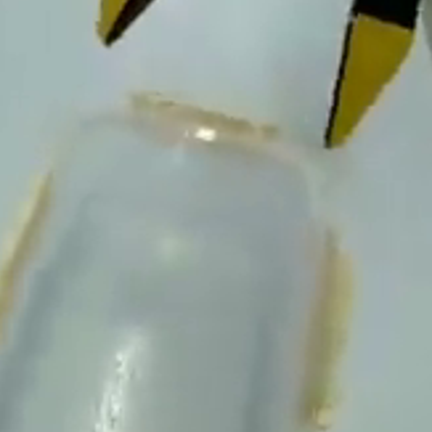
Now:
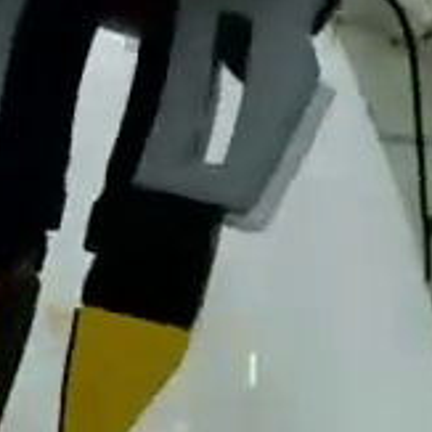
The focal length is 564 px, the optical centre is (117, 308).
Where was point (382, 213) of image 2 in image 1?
[427, 133]
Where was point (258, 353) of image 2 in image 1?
[303, 219]
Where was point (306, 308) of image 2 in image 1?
[350, 192]
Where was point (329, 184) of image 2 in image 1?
[384, 95]
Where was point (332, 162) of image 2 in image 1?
[388, 78]
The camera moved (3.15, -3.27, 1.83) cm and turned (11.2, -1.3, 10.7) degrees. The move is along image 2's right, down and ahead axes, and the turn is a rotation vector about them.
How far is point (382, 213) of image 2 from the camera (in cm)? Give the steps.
Match in image 1: (427, 133)
Lens distortion: too large to triangulate
Estimated depth ≈ 34.5 cm
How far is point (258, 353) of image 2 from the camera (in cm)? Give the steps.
Match in image 1: (303, 219)
Lens distortion: too large to triangulate
Estimated depth ≈ 27.7 cm
